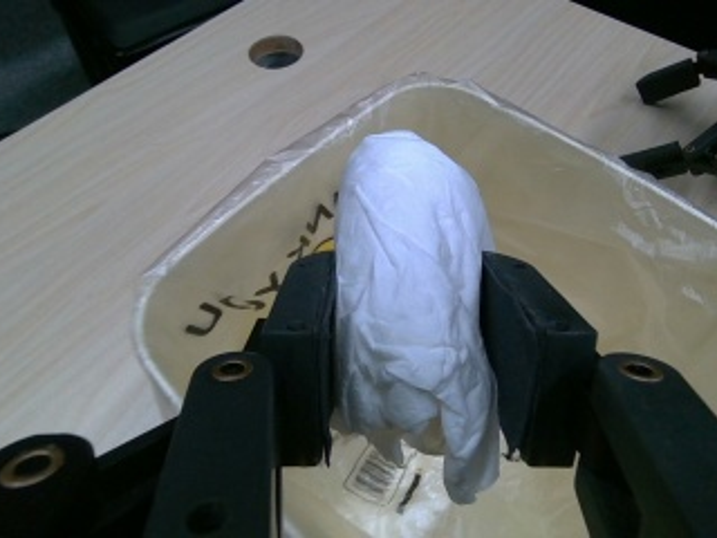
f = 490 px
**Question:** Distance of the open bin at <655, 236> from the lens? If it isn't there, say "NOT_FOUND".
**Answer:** 17.6 cm

